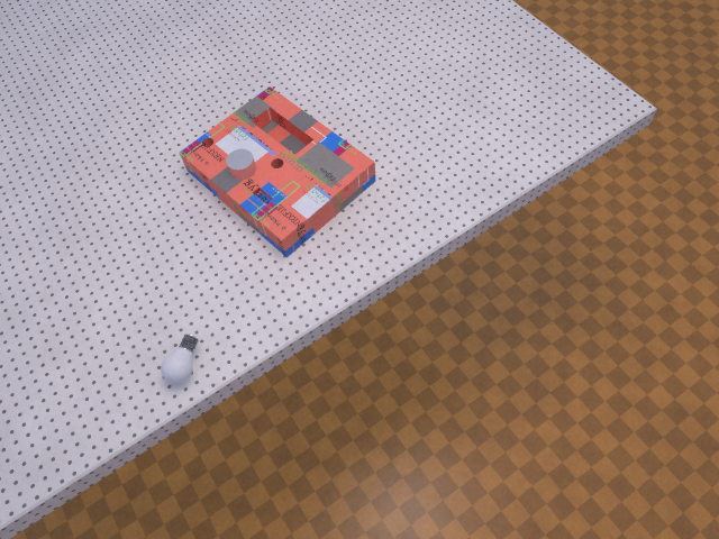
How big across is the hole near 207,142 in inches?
approximately 0.5 inches
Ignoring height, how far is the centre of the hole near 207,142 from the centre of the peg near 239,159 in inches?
approximately 2.2 inches
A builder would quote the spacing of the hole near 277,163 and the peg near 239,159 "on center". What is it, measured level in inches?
approximately 1.4 inches
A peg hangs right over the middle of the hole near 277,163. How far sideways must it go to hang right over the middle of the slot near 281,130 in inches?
approximately 1.7 inches
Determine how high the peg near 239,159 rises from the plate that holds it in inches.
approximately 0.6 inches
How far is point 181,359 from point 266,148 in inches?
approximately 9.1 inches
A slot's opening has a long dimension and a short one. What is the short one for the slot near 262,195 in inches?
approximately 0.3 inches
